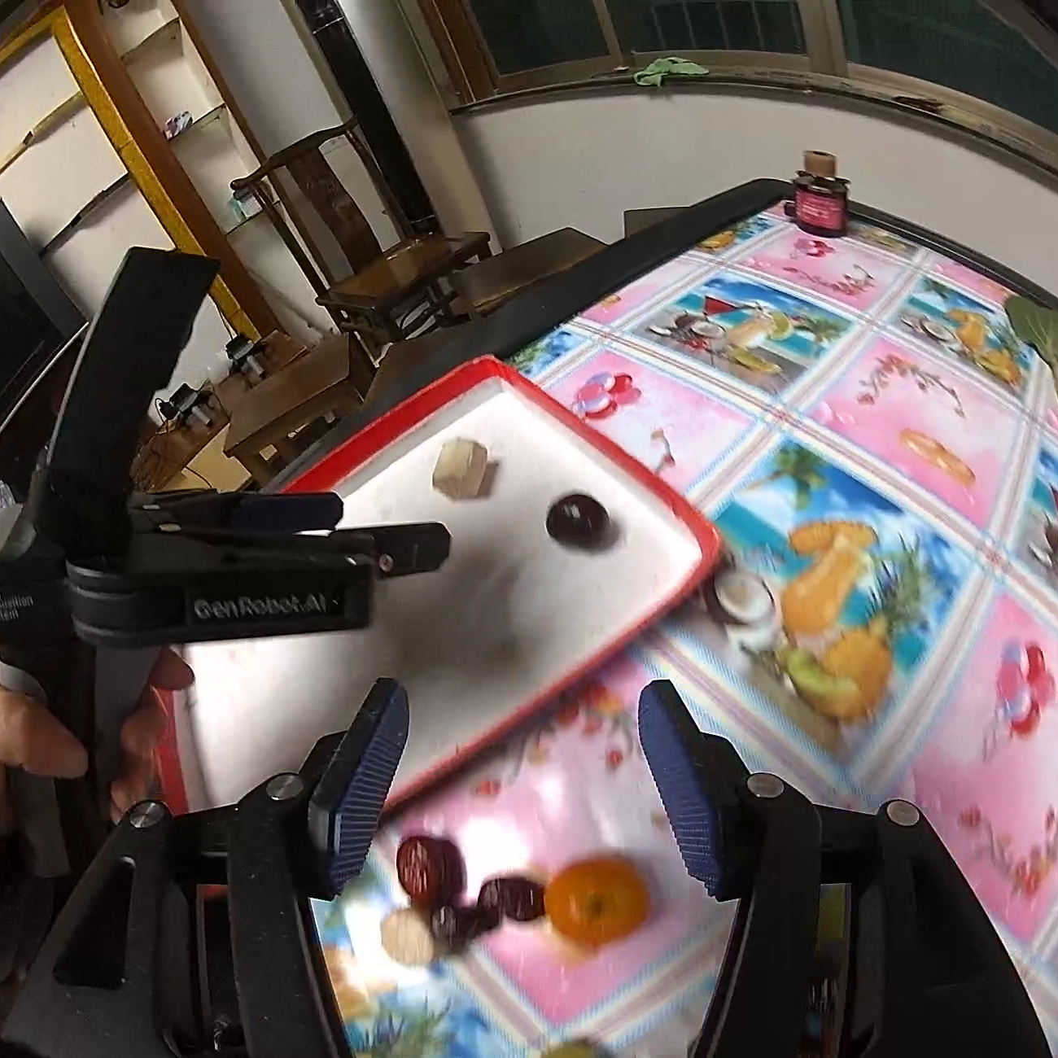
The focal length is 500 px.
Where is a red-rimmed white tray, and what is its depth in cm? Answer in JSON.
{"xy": [620, 465], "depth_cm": 24.0}
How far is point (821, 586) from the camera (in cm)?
19.8
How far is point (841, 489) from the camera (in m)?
0.22
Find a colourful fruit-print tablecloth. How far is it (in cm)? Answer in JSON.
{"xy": [913, 424], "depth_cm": 22.3}
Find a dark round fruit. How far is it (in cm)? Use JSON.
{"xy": [577, 519], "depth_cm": 22.5}
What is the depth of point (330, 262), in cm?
139.4
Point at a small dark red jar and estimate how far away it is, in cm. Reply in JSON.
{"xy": [819, 196], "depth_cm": 32.2}
